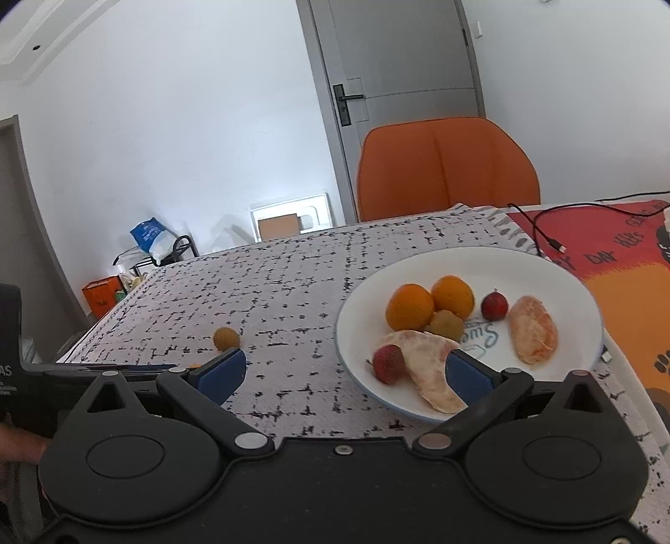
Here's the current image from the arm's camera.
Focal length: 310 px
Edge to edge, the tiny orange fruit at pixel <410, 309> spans 3.8 cm.
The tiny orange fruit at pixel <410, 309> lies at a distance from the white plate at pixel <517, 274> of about 11.6 cm.
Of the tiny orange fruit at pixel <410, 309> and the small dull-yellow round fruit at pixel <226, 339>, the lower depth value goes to the tiny orange fruit.
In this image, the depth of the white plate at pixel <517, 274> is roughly 26.1 cm.
